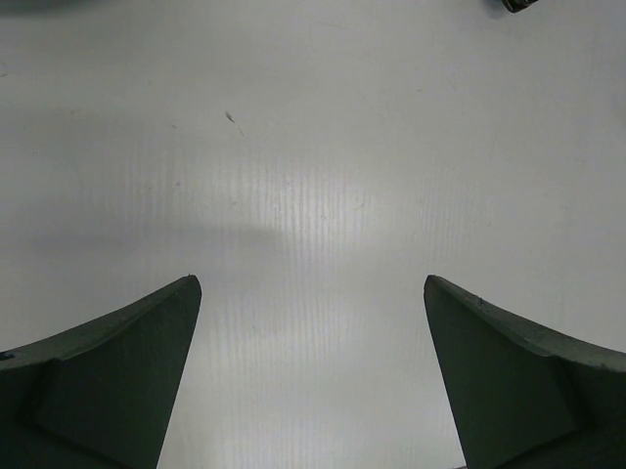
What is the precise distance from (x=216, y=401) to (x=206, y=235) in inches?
4.28

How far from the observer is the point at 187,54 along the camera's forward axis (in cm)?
21.6

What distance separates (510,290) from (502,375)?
0.262m

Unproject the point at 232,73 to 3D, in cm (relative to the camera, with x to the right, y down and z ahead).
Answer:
(-4.9, -9.8, 22.5)

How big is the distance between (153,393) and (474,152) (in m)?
0.271

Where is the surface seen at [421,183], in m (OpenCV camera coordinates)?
(0.076, -0.042, 0.278)

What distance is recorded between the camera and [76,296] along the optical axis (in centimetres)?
21.4

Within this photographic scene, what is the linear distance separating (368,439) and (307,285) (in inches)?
5.29

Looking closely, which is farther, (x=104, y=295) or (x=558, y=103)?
(x=558, y=103)

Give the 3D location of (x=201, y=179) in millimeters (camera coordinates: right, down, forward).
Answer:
(-68, -36, 228)

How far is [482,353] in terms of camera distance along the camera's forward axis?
9.8 cm

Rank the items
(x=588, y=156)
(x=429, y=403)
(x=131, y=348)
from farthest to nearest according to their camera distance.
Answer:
(x=588, y=156) > (x=429, y=403) > (x=131, y=348)

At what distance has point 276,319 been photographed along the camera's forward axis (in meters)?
0.255

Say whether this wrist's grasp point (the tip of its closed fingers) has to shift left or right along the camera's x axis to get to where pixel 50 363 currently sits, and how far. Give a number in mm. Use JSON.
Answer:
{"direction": "left", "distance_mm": 46}

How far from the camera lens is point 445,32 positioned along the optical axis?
26.9cm

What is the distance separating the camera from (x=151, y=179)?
0.716 ft

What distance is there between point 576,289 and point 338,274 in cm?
23.9

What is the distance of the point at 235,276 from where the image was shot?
24.2 cm

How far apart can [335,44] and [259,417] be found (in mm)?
252

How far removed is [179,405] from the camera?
24.1 cm

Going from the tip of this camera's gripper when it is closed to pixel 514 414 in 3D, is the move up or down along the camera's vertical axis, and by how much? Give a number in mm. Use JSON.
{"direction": "down", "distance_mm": 21}

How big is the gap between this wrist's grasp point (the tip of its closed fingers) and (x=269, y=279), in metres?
0.104

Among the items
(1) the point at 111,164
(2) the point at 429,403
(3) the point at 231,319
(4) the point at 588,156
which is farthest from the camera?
(4) the point at 588,156

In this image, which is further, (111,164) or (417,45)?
(417,45)

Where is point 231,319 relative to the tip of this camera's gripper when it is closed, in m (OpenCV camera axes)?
(-0.052, 0.034, 0.095)

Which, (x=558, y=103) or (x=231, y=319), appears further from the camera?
(x=558, y=103)

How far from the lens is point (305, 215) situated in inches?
9.91
